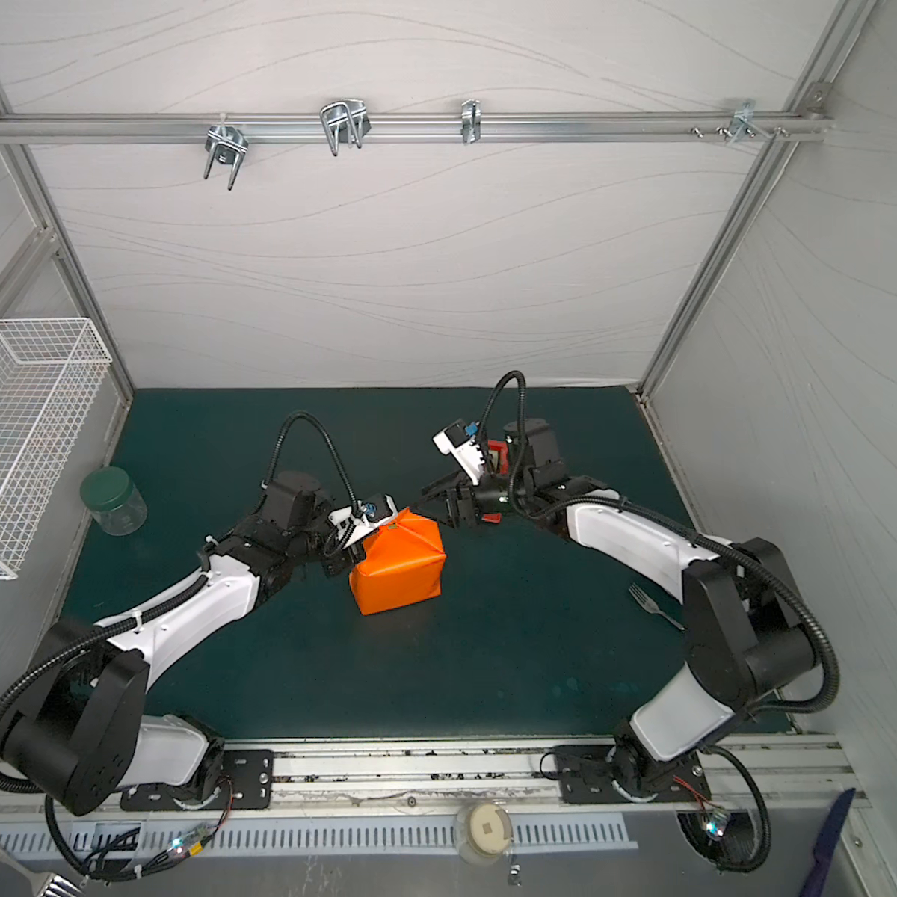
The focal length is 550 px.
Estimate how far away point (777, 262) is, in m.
0.904
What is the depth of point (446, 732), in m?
0.796
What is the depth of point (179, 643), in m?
0.507
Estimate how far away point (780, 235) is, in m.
0.897
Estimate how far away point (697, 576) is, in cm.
48.1
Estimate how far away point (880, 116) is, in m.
0.725
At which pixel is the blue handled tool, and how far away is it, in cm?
(829, 836), 71.2 cm
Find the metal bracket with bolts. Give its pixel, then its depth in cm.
(744, 122), 78.6 cm
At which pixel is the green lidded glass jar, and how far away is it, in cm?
(119, 507), 94.0 cm
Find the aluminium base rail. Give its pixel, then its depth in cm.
(448, 778), 76.4 cm
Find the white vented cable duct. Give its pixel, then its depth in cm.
(3, 842), 70.8 cm
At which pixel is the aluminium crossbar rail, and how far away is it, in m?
(778, 127), 0.816 m
